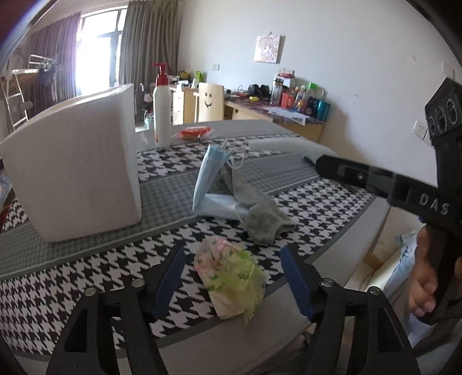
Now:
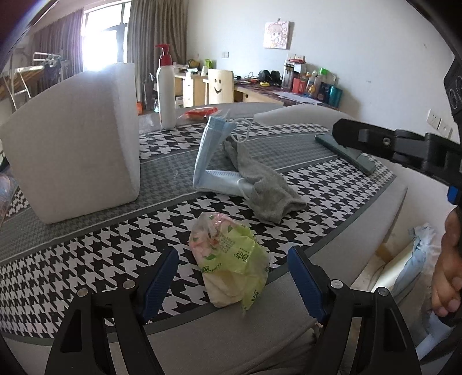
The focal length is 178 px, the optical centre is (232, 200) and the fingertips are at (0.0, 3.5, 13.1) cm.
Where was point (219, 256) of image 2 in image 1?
[223, 276]
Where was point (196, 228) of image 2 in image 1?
[200, 251]
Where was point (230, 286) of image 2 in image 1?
[233, 301]
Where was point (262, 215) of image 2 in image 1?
[256, 237]
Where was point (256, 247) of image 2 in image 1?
[255, 268]
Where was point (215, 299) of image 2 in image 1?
[220, 312]
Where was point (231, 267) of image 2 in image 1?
[234, 286]
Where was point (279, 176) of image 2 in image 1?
[271, 200]
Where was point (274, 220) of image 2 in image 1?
[268, 242]
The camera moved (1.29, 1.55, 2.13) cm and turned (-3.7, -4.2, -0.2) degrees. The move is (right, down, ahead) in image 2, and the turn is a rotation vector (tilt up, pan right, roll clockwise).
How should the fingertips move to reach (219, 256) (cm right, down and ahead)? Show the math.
Match in image 1: (223, 276)
Lens distortion: small
With the camera's turn undone = (223, 276) rotated by (3.7, 4.2, 0.2) degrees = (236, 263)
Parallax in x = 236 - 219 = 17 px
Pixels from centre = 236 - 232 = 4 px
Depth = (focal length * move right - pixels from centre * move ahead) / parallax = (178 * 1.29 - 4 * 2.13) / 17 = (229.62 - 8.52) / 17 = 221.1 / 17 = 13.0 cm
Right of the camera = (x - centre x) * depth / focal length = (219 - 232) * 13.0 / 178 = -0.9 cm
Down from the camera = (y - centre y) * depth / focal length = (256 - 200) * 13.0 / 178 = 4.1 cm
From the fingertips = (right, down, depth) - fingertips = (-0.9, 4.1, 13.0) - (0.0, 3.5, 13.1) = (-0.9, 0.6, -0.1) cm
If I closed now, would that point be between the fingertips? yes
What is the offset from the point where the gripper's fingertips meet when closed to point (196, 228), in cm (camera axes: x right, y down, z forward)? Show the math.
Match in image 1: (200, 251)
Lens distortion: too large to triangulate
Estimated depth: about 16.3 cm
Right of the camera = (x - centre x) * depth / focal length = (196 - 232) * 16.3 / 178 = -3.3 cm
Down from the camera = (y - centre y) * depth / focal length = (228 - 200) * 16.3 / 178 = 2.6 cm
From the fingertips = (right, down, depth) - fingertips = (-3.3, 2.6, 16.3) - (0.0, 3.5, 13.1) = (-3.3, -0.9, 3.2) cm
If I closed now, would that point be between the fingertips? no
